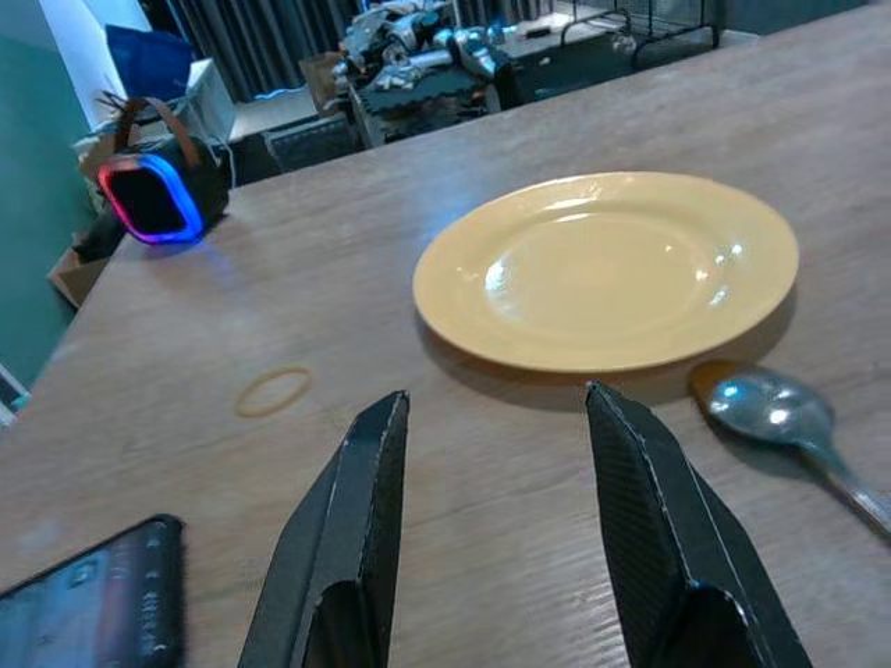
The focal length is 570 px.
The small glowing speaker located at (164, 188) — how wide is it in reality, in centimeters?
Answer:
Roughly 12.6 cm
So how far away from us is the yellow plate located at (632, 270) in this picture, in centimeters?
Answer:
Roughly 32.6 cm
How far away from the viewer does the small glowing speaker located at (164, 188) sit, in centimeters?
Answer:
Roughly 50.7 cm
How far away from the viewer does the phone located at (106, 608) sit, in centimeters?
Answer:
Roughly 21.2 cm
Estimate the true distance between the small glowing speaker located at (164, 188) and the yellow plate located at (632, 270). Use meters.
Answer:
Roughly 0.414 m
